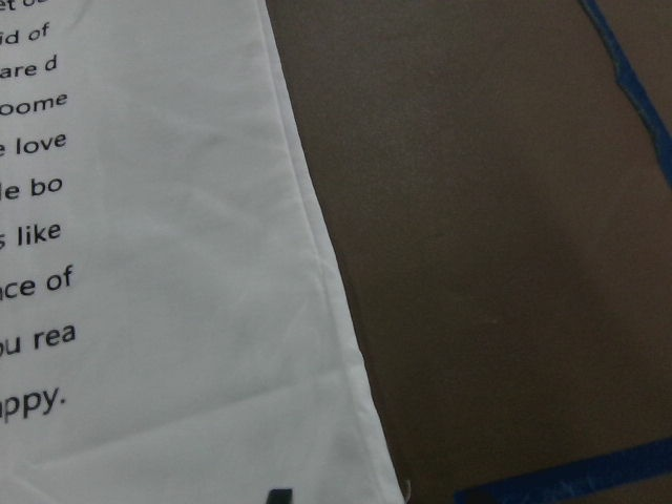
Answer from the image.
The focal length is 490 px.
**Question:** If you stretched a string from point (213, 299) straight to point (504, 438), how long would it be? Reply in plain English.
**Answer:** approx 115 millimetres

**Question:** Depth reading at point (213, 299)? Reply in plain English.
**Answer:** Roughly 186 millimetres from the viewpoint.

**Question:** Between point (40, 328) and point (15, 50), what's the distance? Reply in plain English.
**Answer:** ~145 millimetres

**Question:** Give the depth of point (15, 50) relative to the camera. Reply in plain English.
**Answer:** Approximately 237 millimetres.

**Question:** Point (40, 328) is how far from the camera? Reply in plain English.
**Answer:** Estimated at 187 millimetres.

